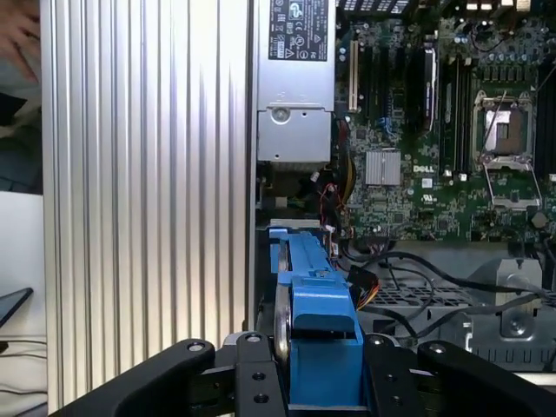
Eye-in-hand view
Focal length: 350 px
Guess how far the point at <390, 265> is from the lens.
Somewhere near 0.460 meters.
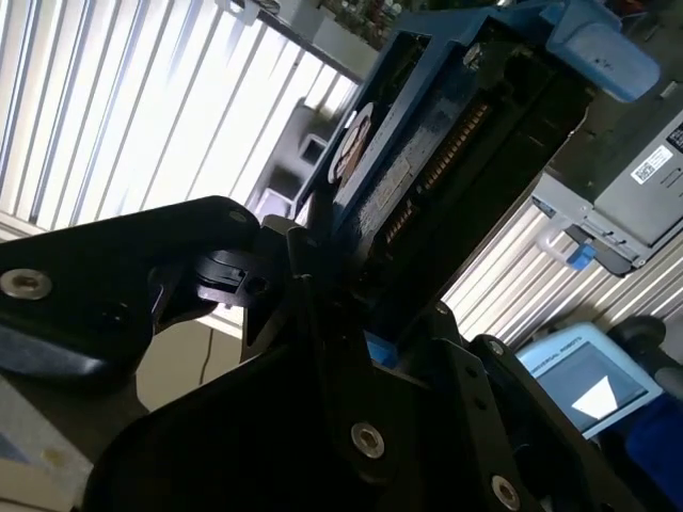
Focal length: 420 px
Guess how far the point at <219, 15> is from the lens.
Somewhere near 0.377 meters.
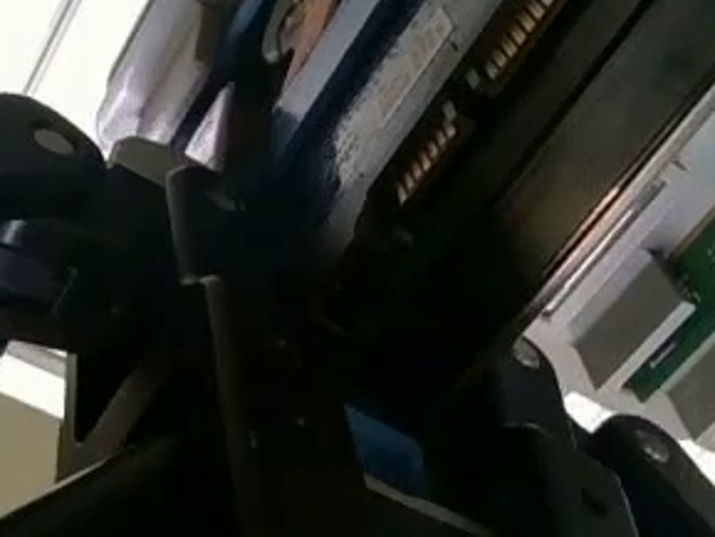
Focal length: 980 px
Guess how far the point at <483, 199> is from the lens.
Somewhere near 0.112 meters.
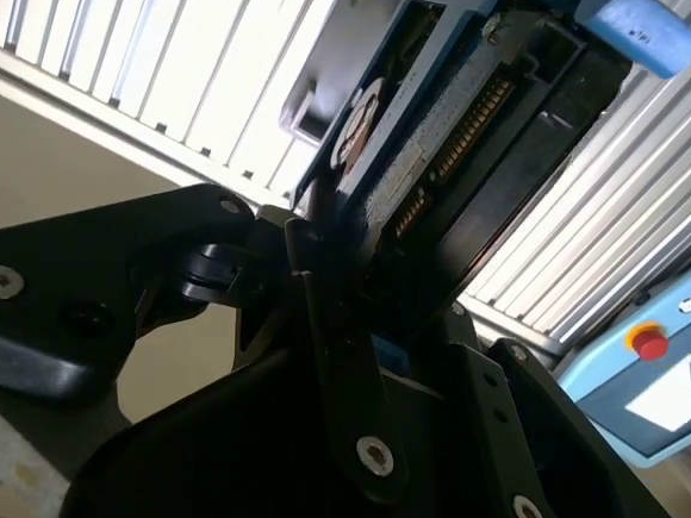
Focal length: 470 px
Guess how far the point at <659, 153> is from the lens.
Somewhere near 0.405 meters.
